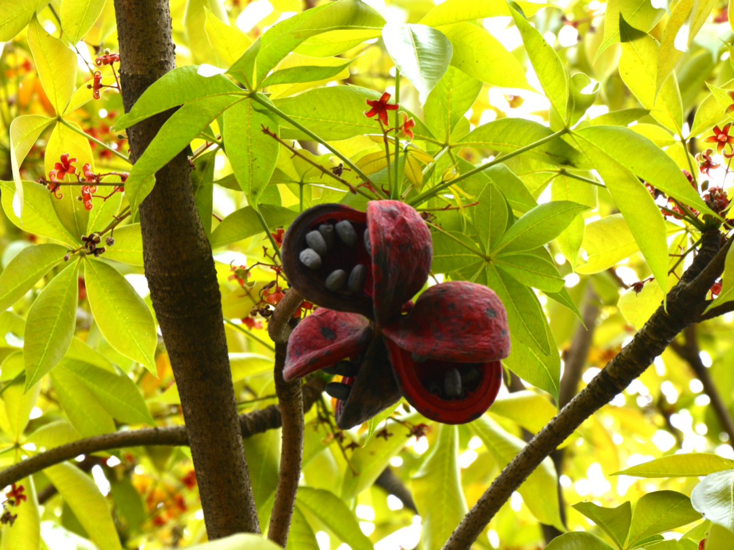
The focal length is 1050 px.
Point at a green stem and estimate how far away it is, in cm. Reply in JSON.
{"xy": [483, 167], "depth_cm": 59.4}
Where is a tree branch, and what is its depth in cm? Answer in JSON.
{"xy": [290, 421], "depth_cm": 63.5}
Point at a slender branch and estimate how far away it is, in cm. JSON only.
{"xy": [602, 384], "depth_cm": 61.0}
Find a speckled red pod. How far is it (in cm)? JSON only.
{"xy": [381, 262], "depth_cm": 49.5}
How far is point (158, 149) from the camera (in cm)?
53.5
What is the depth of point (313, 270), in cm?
52.6
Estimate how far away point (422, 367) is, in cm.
54.4
